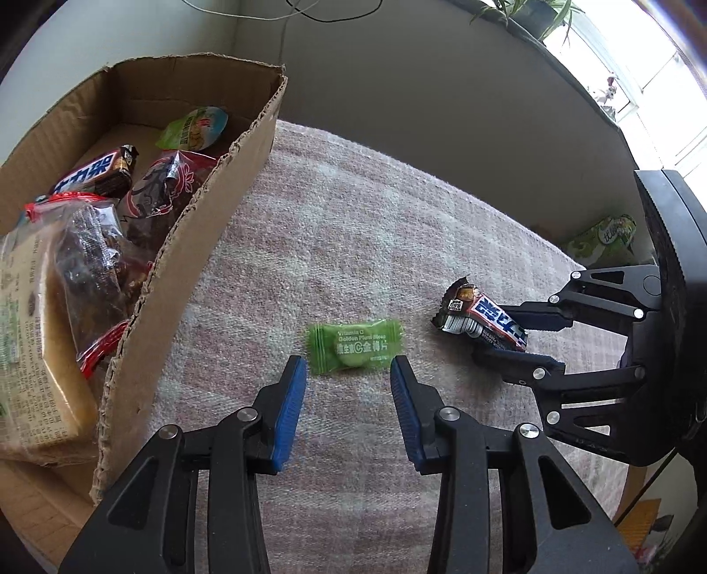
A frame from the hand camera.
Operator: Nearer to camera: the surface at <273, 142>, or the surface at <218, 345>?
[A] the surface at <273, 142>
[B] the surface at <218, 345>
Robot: B
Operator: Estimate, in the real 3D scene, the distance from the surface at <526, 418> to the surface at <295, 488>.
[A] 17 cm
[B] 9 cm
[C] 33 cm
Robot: A
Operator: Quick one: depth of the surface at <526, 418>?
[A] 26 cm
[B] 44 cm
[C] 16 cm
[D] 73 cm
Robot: C
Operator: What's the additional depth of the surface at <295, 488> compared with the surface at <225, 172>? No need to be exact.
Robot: 2 cm
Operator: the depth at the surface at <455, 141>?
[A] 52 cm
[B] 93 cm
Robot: A
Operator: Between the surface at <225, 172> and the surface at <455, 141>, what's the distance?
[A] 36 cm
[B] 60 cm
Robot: B
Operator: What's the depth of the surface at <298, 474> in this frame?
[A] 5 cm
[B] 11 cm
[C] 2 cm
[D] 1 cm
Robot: B
